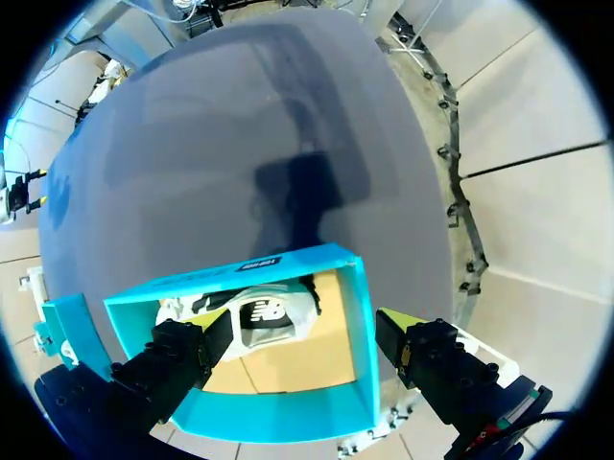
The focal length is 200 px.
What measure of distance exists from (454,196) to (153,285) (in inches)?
61.56

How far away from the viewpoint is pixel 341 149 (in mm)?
320

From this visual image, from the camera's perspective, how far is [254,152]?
12.42 inches

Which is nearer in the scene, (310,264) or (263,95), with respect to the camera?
(310,264)

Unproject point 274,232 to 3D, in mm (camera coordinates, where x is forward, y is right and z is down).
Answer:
(322, -49, -4)

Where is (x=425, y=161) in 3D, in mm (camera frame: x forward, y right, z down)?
(324, 232, -142)

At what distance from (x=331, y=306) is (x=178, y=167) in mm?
373

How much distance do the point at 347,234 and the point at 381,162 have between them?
0.141m

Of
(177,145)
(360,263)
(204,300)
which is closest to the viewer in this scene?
(360,263)

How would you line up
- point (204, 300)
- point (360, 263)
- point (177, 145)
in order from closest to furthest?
1. point (360, 263)
2. point (204, 300)
3. point (177, 145)

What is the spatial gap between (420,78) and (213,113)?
5.582ft

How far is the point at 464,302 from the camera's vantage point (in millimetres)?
1126

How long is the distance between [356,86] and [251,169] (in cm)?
26.4

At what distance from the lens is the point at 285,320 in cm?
27.4

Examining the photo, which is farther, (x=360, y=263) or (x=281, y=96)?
(x=281, y=96)

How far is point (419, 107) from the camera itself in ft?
3.556

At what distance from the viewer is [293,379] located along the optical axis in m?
0.327

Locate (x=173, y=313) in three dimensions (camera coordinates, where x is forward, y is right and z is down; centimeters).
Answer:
(24.7, -20.4, 12.2)

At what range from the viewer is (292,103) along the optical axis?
31.3 centimetres

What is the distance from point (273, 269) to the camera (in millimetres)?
200

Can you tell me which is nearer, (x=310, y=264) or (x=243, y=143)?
(x=310, y=264)

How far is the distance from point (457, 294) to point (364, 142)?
1.432 metres

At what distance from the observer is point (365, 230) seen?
1.067 ft
